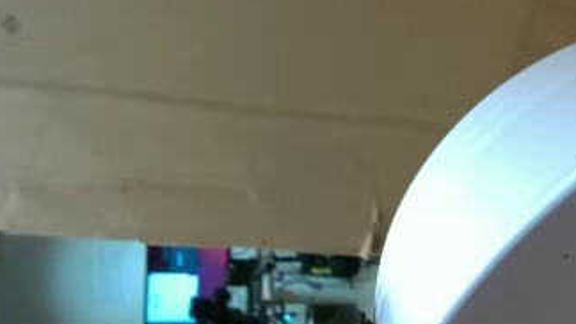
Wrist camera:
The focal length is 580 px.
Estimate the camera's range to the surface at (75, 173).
545 millimeters

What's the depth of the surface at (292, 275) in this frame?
2742 millimeters

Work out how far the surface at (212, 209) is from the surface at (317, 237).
109 millimeters

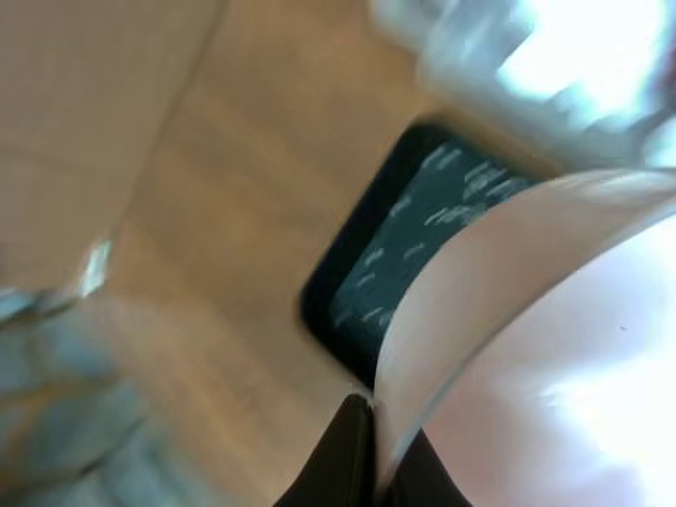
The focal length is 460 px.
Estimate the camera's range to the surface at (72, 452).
1899 millimeters

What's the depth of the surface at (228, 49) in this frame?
455 millimeters

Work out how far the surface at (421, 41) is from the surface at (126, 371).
446 millimeters

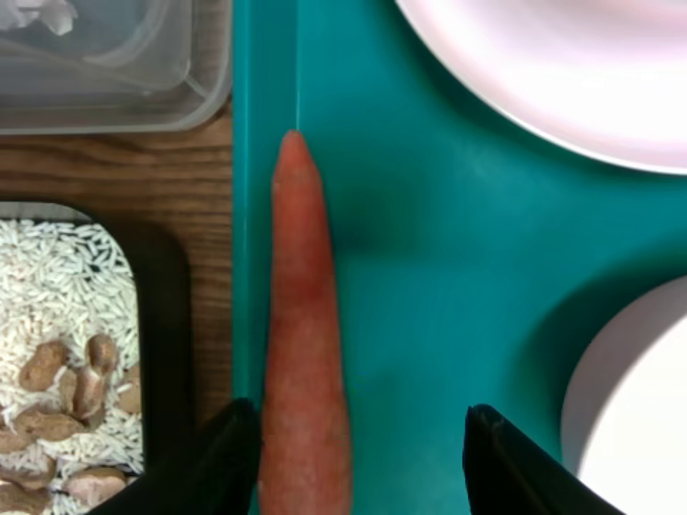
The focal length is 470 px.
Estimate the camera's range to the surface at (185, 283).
158 millimeters

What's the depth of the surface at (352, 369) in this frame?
156 millimeters

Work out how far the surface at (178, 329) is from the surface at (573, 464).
120 millimeters

